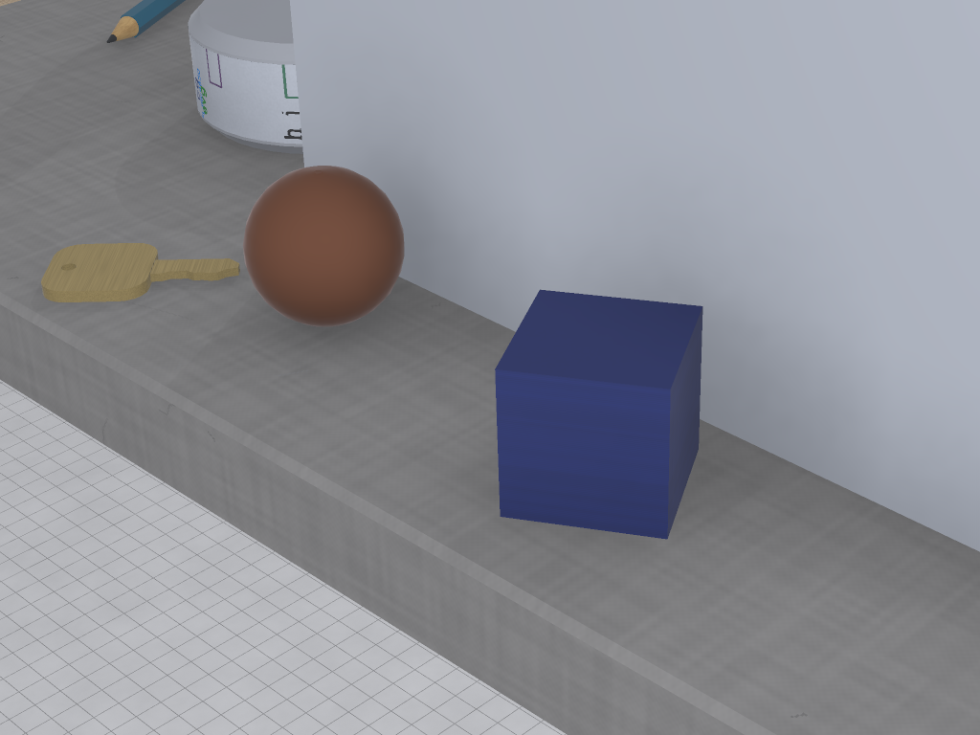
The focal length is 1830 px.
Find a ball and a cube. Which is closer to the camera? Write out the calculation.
Ball: at (323, 246), depth ≈ 43.3 cm
Cube: at (599, 412), depth ≈ 36.3 cm
Comparison: 36.3 < 43.3
Closer: cube
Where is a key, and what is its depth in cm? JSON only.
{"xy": [121, 272], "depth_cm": 48.1}
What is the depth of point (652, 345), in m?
0.371
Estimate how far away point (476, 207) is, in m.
0.446
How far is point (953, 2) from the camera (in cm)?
32.4
